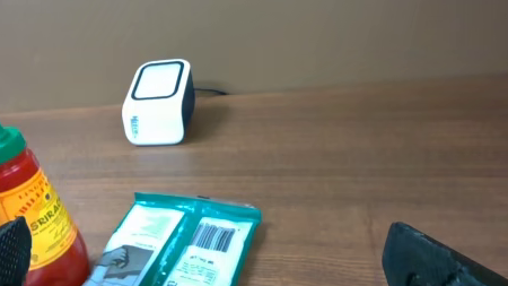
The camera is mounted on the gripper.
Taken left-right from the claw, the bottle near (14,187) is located six inches left.
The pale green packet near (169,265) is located nine inches from the end effector's fingertips.
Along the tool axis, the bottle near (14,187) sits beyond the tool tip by six inches.
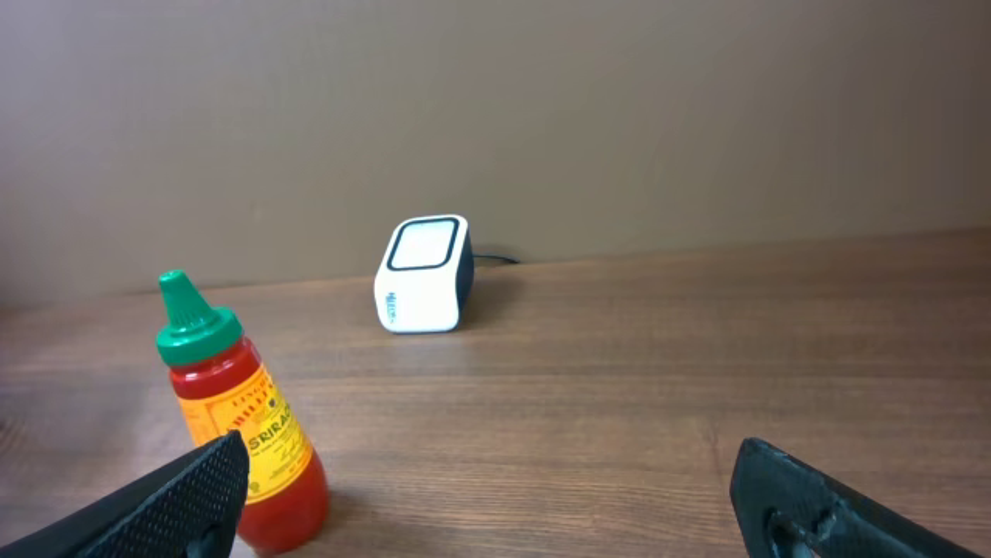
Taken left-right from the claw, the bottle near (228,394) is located five inches left.
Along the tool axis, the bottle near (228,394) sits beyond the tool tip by six inches.
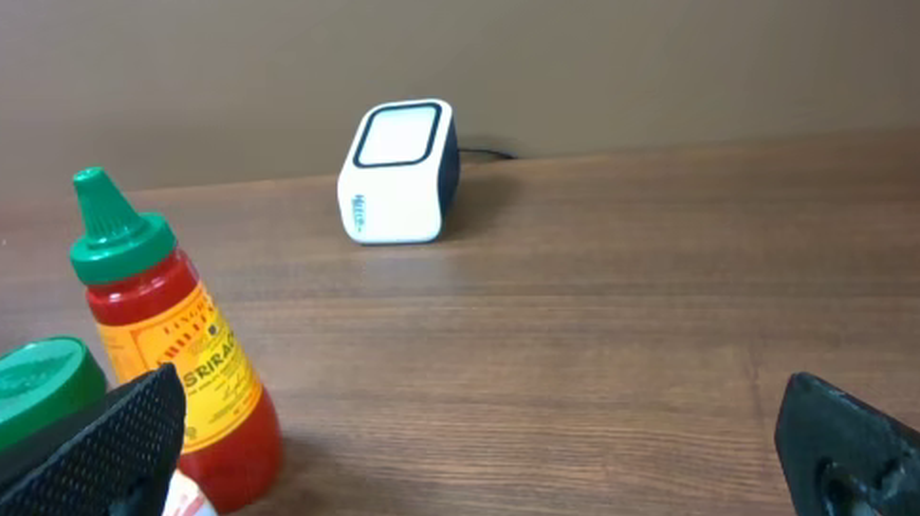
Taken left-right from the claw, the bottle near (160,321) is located five inches left.
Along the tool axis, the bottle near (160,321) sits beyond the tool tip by six inches.
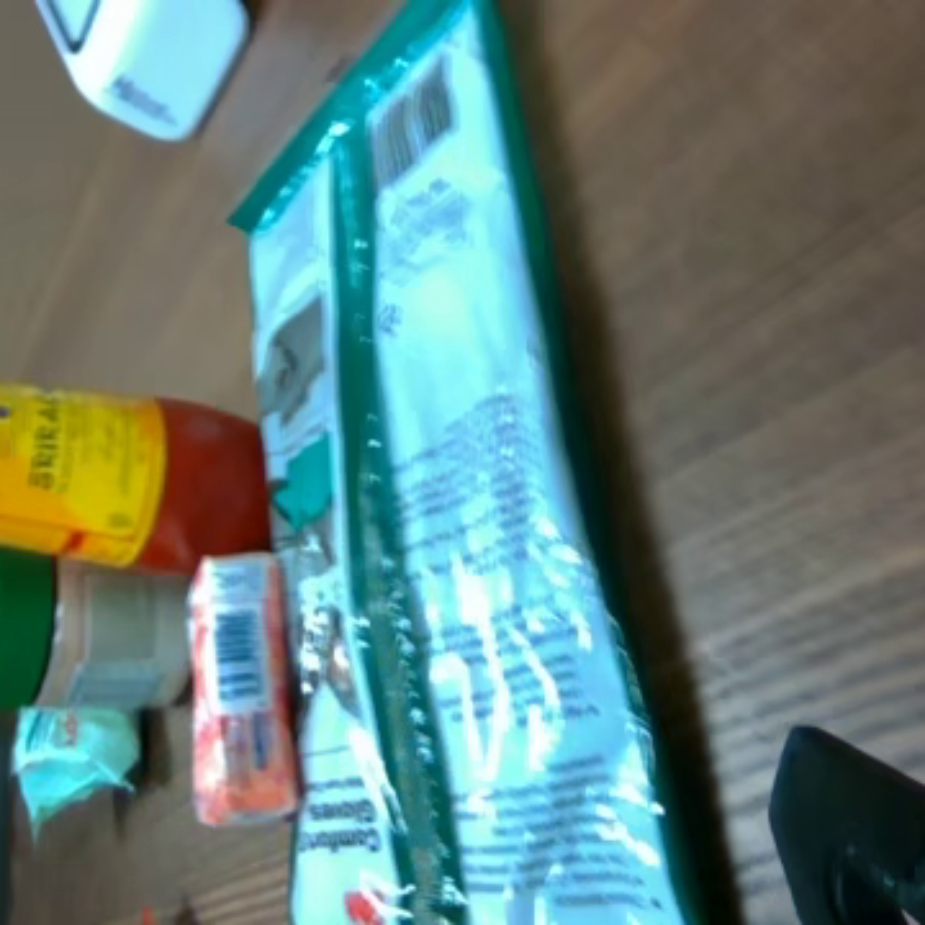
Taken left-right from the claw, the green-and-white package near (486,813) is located one inch right.
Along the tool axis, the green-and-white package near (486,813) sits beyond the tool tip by two inches.
